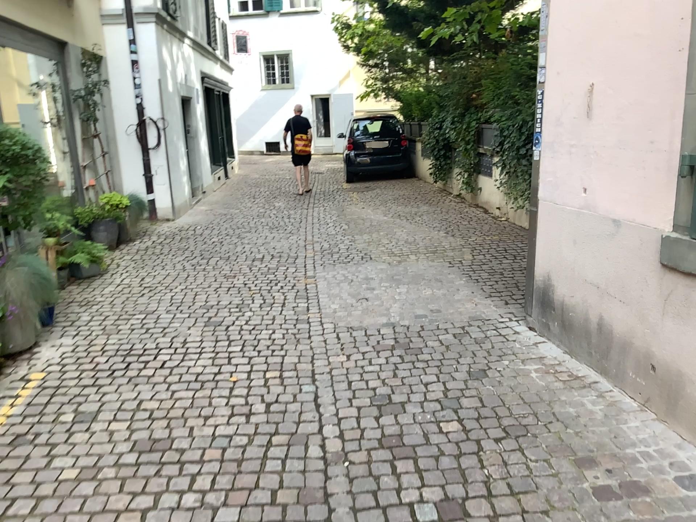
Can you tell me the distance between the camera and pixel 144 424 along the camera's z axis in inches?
113

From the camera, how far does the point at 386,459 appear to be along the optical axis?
255cm

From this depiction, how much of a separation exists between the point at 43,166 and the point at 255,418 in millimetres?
2352

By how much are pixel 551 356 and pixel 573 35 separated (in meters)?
1.83

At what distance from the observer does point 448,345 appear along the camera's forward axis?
3.74 meters

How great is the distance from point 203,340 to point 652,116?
299 cm

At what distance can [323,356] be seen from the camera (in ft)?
12.1

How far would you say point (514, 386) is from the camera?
10.3 feet

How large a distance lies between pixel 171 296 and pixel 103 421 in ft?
7.05

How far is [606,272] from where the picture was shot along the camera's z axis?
302cm

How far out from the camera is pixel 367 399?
3.10 meters

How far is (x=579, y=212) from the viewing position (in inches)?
128

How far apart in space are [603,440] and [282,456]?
143 centimetres

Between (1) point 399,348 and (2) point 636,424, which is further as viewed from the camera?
(1) point 399,348

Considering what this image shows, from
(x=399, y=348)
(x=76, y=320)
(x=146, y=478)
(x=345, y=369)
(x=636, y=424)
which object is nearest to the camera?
(x=146, y=478)

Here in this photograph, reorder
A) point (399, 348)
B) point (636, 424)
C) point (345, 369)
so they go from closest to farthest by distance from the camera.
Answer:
1. point (636, 424)
2. point (345, 369)
3. point (399, 348)

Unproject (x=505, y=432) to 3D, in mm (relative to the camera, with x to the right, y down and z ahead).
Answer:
(764, 799, 2697)

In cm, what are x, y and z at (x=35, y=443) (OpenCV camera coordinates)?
(-143, 85, 270)

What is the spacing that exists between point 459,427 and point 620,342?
3.15 feet

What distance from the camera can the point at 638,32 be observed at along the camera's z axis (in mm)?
2676

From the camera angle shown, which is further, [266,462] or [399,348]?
[399,348]

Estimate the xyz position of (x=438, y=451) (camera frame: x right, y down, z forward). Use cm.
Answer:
(43, 85, 259)
